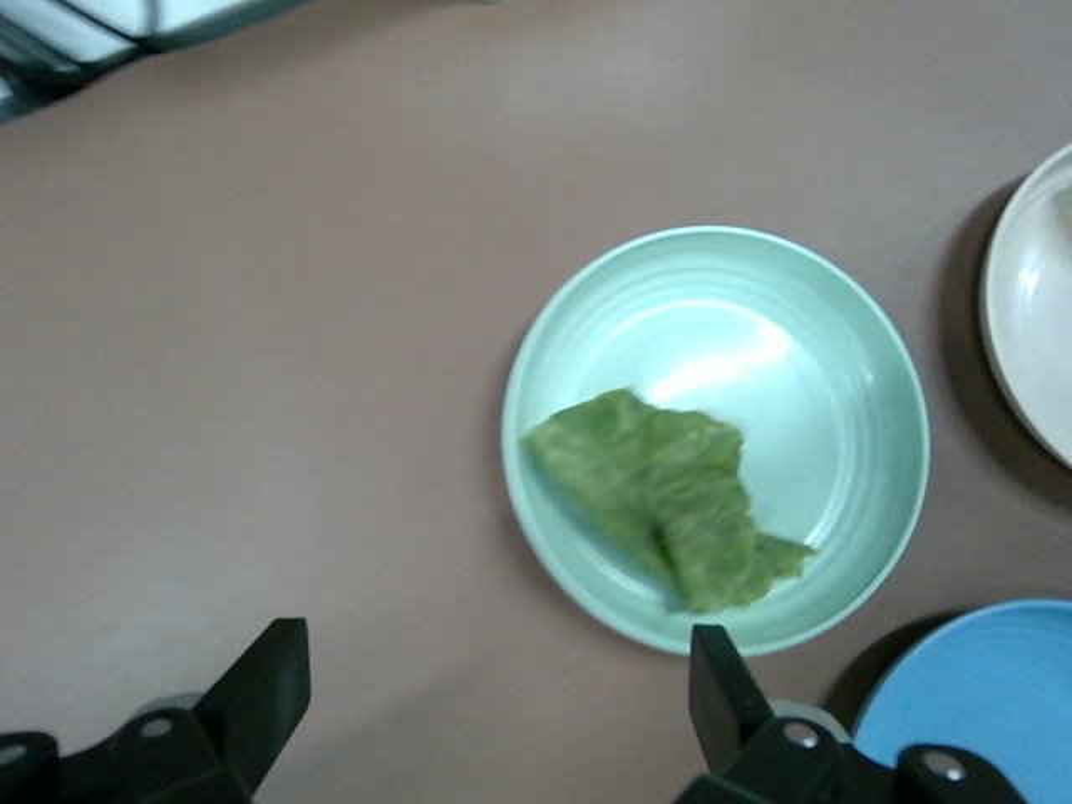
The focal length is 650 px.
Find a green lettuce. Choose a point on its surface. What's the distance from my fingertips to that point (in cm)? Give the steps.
Where the fingertips would meet: at (500, 654), depth ≈ 16.4 cm
Green lettuce: at (654, 473), depth ≈ 29.4 cm
Forward = object depth - fingertip depth = 29.4 - 16.4 = 13.0 cm
Right of the fingertips ≈ 6.1 cm
Down from the fingertips ≈ -3.3 cm
Straight-line distance = √(forward² + right² + down²) = √(13.0² + 6.1² + (-3.3)²) = 14.7 cm
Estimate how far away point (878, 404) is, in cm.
31.9
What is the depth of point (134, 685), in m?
0.293
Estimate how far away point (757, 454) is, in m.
0.317
